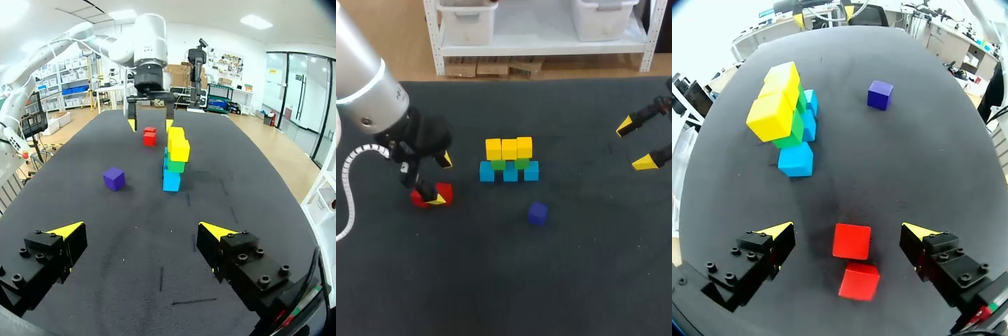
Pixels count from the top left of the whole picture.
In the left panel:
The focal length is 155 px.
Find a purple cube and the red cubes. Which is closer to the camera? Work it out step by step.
Purple cube: at (114, 177), depth ≈ 28.2 cm
Red cubes: at (149, 137), depth ≈ 43.0 cm
Depths: 28.2 < 43.0
Answer: purple cube
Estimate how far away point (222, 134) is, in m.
0.527
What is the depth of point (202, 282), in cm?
15.2
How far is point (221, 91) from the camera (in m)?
3.761
